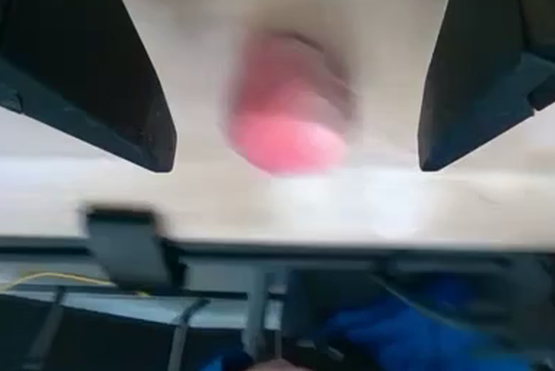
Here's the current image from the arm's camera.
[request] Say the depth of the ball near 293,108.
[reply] ~98 mm.
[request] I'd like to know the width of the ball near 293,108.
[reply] ~28 mm.
